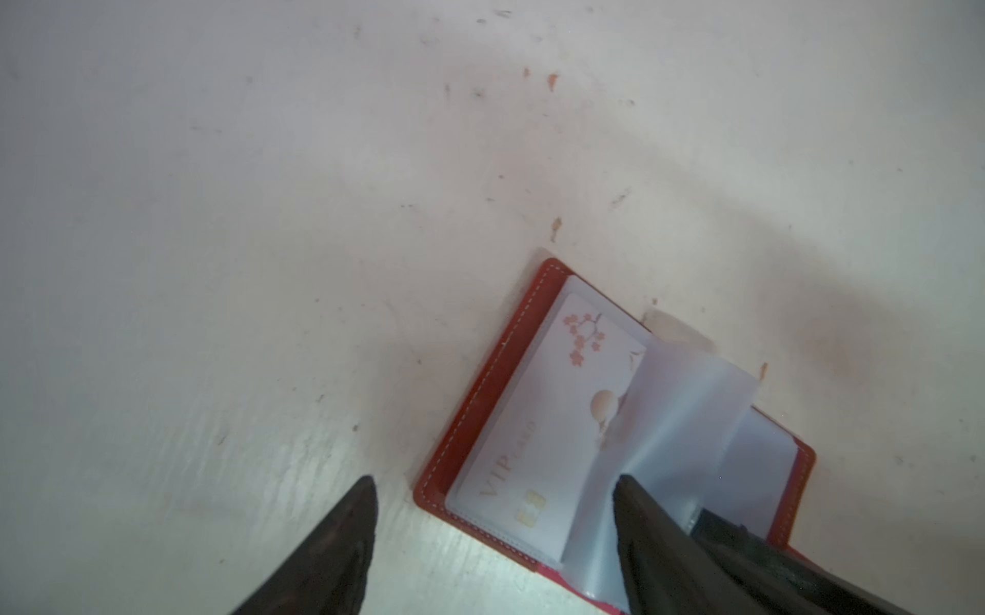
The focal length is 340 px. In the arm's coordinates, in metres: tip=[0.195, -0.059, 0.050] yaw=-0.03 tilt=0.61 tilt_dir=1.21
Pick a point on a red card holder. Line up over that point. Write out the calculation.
Red card holder: at (490, 383)
Where the gripper would land: (467, 452)
Error right in the picture ≈ 0.009 m
Error up in the picture ≈ 0.025 m
Picture right, in the arm's axes = (cos(yaw), sin(yaw)) = (cos(-0.03), sin(-0.03)) = (1.000, -0.030)
Picture up, in the arm's axes = (-sin(yaw), cos(yaw)) = (0.030, 1.000)
Move = error right × picture right + error up × picture up = 0.009 × (1.000, -0.030) + 0.025 × (0.030, 1.000) = (0.010, 0.025) m
New position = tip + move = (0.195, -0.059) + (0.010, 0.025) = (0.205, -0.034) m
Distance to move = √(0.010² + 0.025²) = 0.027 m
Lined up before the move (within 0.02 m)? 0.027 ≥ 0.02, so no
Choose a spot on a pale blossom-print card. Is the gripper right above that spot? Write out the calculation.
Pale blossom-print card: at (517, 492)
Where the gripper would land: (467, 452)
Error right in the picture ≈ 0.022 m
Error up in the picture ≈ -0.016 m
Picture right, in the arm's axes = (cos(yaw), sin(yaw)) = (cos(-0.03), sin(-0.03)) = (1.000, -0.030)
Picture up, in the arm's axes = (-sin(yaw), cos(yaw)) = (0.030, 1.000)
Move = error right × picture right + error up × picture up = 0.022 × (1.000, -0.030) + (-0.016) × (0.030, 1.000) = (0.022, -0.017) m
New position = tip + move = (0.195, -0.059) + (0.022, -0.017) = (0.217, -0.076) m
Distance to move = √(0.022² + (-0.017)²) = 0.028 m
Lined up (within 0.02 m)? 0.028 ≥ 0.02, so no
